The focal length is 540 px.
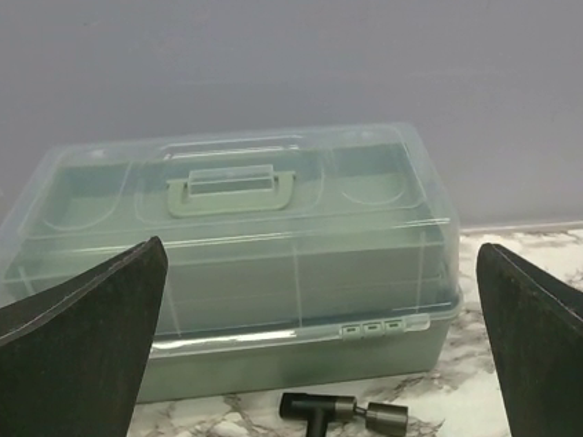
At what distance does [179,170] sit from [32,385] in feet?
1.516

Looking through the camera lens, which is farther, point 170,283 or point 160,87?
point 160,87

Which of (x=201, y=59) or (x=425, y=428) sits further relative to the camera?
(x=201, y=59)

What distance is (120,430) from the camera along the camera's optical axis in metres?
0.126

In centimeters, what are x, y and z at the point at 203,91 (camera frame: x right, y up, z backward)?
(-10.3, 15.0, -64.3)

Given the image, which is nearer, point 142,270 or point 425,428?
point 142,270

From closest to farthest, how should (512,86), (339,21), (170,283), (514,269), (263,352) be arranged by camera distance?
(514,269), (170,283), (263,352), (339,21), (512,86)

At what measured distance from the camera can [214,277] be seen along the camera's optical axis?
47.3cm

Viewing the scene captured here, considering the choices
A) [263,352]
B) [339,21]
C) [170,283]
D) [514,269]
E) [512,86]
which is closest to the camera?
[514,269]

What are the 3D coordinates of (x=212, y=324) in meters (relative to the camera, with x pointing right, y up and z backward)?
(-0.069, -0.095, -0.501)

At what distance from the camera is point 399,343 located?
0.532 metres

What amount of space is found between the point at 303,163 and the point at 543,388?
0.445 meters

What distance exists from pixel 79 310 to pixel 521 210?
74.7 centimetres

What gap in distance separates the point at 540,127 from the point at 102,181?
529 millimetres

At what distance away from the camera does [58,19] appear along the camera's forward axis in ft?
1.942

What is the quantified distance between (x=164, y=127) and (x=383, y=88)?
0.889 ft

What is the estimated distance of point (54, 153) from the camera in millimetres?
584

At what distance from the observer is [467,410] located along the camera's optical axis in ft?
1.789

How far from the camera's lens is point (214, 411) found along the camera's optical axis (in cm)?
57.0

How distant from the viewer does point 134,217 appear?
1.589 ft

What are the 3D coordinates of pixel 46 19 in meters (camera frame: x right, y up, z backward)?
(-0.262, 0.213, -0.591)

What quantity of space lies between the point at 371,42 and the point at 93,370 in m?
0.560

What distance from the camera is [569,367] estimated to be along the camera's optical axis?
8.9 centimetres
